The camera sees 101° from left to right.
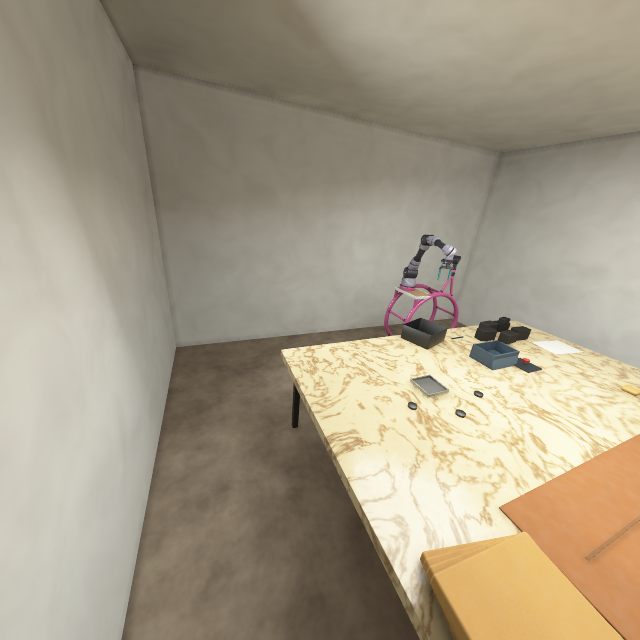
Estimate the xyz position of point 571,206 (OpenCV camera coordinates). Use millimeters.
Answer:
(3206, -1447, 3326)

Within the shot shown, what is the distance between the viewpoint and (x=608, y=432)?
1506mm

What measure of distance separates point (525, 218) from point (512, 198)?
39.3 cm

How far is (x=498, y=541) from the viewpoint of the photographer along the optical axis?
0.822 m

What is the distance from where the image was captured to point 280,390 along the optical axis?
8.941ft

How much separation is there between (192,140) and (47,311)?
8.382ft

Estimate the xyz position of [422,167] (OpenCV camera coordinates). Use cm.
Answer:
(143.7, -213.8, 365.8)

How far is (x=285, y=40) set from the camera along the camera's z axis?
1.767 meters

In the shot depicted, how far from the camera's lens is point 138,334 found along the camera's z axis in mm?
1757

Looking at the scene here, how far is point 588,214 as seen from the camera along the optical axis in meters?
3.184

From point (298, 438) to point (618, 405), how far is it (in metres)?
2.263

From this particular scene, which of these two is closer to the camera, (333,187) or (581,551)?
(581,551)

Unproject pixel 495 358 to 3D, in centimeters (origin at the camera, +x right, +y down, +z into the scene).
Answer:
(135.5, 29.7, 201.4)

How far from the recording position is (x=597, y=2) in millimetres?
1269

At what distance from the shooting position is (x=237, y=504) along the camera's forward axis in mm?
1664

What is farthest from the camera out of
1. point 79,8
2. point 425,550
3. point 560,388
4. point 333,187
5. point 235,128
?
point 333,187

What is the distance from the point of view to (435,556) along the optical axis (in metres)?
0.810

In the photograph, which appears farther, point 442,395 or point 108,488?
point 442,395

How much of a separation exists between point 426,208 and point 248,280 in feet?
9.354

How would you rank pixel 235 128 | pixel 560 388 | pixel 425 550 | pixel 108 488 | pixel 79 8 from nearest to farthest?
pixel 425 550 → pixel 108 488 → pixel 79 8 → pixel 560 388 → pixel 235 128

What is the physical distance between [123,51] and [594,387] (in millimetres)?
4362

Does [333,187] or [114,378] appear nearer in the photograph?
[114,378]

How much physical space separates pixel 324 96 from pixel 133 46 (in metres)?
1.591
